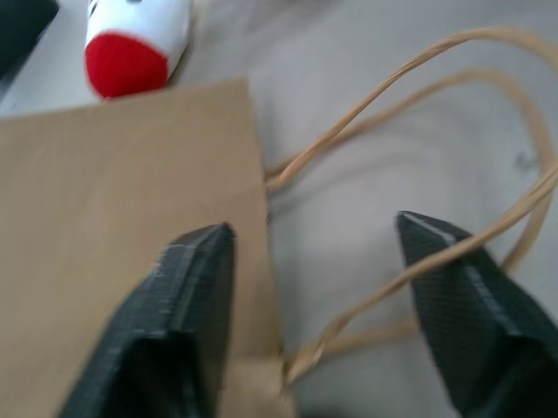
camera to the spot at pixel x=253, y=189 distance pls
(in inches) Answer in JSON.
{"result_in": 5.1}
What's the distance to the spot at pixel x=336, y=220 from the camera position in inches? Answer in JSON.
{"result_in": 4.7}
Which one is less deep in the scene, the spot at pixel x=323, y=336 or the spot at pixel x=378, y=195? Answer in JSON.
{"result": "spot at pixel x=323, y=336"}
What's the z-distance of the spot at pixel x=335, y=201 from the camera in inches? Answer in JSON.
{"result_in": 4.9}
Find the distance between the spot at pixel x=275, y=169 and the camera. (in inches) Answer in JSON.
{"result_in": 5.3}
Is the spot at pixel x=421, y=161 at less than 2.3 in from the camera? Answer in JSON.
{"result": false}
